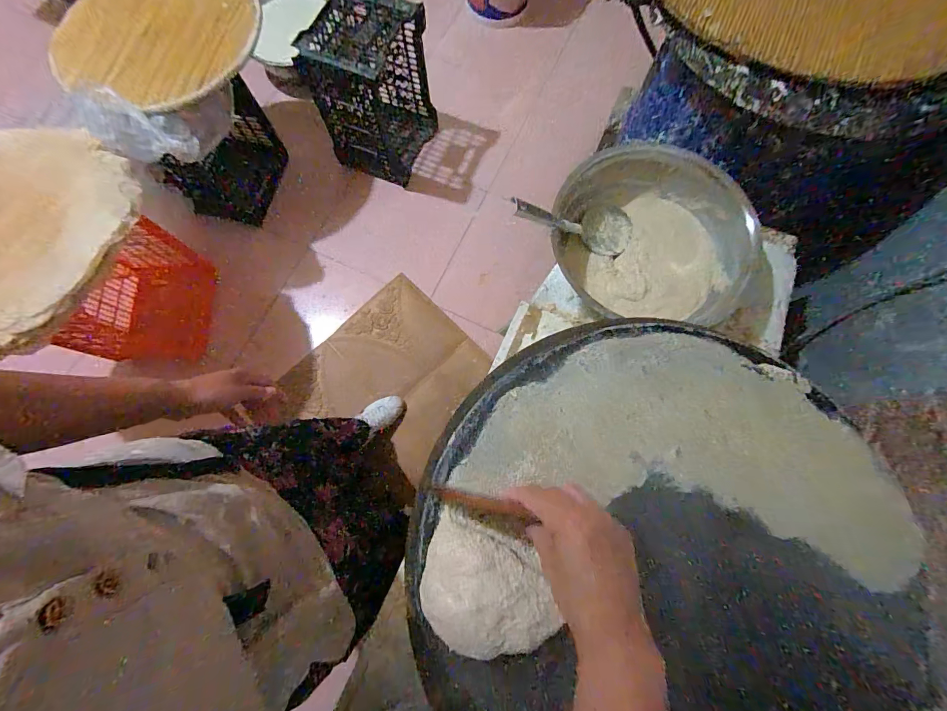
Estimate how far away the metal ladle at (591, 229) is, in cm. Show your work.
Edge pixels: (515, 215), (632, 226)
Physical size ≈ 21.8 cm
Size in the image = √((632 − 515)² + (226 − 215)²) = 118 px
Focal length ≈ 400 px
Depth = focal length × physical size ÷ size in the image = 400 × 21.8 ÷ 118 = 73.9 cm
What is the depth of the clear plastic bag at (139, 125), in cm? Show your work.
Edge pixels: (72, 104), (199, 154)
Physical size ≈ 31.7 cm
Size in the image = √((199 − 72)² + (154 − 104)²) = 136 px
Depth = focal length × physical size ÷ size in the image = 400 × 31.7 ÷ 136 = 93.2 cm
